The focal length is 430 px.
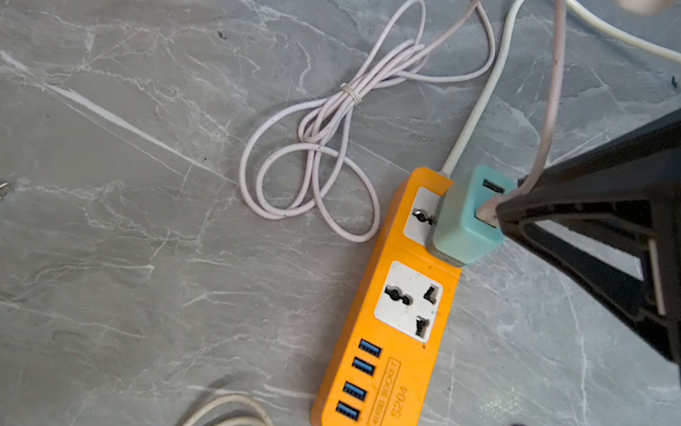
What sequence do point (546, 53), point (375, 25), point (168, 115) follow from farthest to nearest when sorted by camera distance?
1. point (546, 53)
2. point (375, 25)
3. point (168, 115)

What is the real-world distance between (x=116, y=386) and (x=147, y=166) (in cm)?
11.8

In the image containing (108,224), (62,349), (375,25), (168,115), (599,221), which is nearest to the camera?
(599,221)

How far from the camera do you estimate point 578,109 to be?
360 millimetres

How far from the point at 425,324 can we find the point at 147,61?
241 mm

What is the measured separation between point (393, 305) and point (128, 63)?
0.745ft

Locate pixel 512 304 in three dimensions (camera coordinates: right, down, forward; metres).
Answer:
(0.116, 0.057, 0.289)

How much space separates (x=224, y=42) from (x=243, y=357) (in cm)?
20.3

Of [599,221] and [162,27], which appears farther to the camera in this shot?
[162,27]

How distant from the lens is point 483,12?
36.5cm

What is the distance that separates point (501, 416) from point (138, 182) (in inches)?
10.19

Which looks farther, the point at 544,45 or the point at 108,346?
the point at 544,45

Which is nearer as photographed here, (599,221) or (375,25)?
(599,221)

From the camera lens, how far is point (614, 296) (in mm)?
160

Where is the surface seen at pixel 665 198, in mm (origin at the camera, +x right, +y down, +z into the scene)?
(92, -4, 121)

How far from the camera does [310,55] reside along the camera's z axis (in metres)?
0.319

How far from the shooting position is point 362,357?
0.228m

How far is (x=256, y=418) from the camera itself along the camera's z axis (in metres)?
0.227

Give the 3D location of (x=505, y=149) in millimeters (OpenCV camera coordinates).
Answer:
(128, -46, 330)

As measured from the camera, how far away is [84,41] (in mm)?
283

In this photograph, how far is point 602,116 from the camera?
0.363 m

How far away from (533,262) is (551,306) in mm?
30

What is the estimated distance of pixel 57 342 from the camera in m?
0.225
